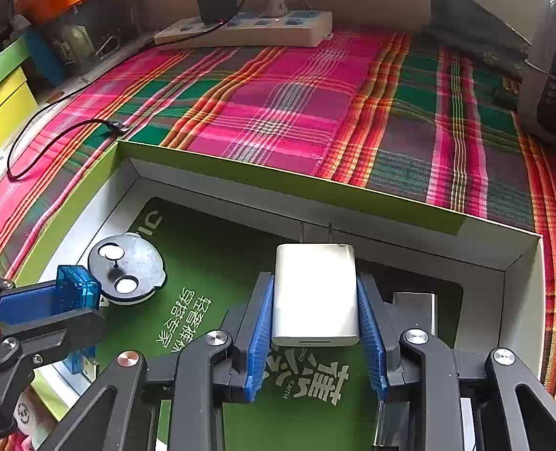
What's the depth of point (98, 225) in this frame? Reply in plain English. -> Along the camera's viewing axis, point (98, 225) is 174 mm out.
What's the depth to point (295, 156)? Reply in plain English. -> The camera sees point (295, 156) at a depth of 186 mm.
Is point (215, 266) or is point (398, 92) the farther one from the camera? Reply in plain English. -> Of point (215, 266) and point (398, 92), the one farther from the camera is point (398, 92).
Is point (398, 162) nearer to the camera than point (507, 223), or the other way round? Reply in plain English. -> Comparing how far point (507, 223) and point (398, 162) are from the camera, the nearer is point (507, 223).
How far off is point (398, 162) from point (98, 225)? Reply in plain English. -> The segment joining point (98, 225) and point (398, 162) has a length of 200 mm.
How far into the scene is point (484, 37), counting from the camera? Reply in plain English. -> The camera is separated from point (484, 37) by 226 mm.
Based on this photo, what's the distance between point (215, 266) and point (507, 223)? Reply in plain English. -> The distance from point (215, 266) to point (507, 223) is 165 mm.
